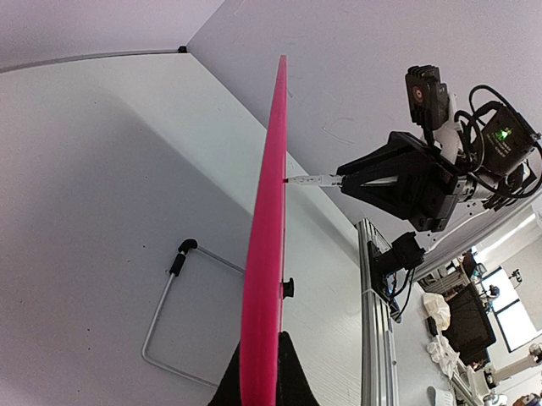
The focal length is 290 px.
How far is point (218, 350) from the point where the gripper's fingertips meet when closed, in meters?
0.210

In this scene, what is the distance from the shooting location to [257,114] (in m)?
0.774

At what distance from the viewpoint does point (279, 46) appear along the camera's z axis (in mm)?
689

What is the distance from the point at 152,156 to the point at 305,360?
1.155 feet

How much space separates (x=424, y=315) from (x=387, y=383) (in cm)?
48.6

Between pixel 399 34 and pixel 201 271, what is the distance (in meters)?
0.699

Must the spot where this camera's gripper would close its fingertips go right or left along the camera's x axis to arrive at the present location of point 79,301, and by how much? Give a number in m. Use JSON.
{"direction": "left", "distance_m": 0.155}

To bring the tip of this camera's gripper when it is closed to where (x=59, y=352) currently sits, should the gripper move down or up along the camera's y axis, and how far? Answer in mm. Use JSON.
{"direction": "down", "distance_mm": 66}

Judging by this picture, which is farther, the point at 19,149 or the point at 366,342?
the point at 366,342

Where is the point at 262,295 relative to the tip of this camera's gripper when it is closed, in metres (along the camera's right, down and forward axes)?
(0.000, -0.035, -0.041)

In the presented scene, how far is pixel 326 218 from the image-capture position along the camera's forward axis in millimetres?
693

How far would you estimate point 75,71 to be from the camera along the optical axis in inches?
13.61

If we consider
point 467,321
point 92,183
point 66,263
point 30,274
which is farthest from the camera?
point 467,321

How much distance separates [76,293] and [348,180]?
25.7 cm

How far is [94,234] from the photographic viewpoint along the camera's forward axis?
248 millimetres

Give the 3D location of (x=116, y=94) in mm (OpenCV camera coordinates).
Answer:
(-227, -161, 388)

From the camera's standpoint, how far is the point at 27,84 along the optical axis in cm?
26.5

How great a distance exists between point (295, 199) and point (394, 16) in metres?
0.529

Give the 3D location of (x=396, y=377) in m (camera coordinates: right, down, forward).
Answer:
(0.272, 0.365, 0.463)

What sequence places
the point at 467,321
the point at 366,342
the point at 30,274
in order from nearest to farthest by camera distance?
the point at 30,274, the point at 366,342, the point at 467,321

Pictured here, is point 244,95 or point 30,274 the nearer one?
point 30,274

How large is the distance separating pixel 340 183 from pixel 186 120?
344 mm

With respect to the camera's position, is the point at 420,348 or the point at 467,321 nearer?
the point at 420,348

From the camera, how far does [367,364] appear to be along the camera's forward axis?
1.443 feet

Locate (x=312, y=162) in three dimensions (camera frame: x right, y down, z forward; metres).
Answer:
(0.139, -0.098, 0.788)

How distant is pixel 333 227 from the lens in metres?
0.690

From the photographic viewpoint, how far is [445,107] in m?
0.209
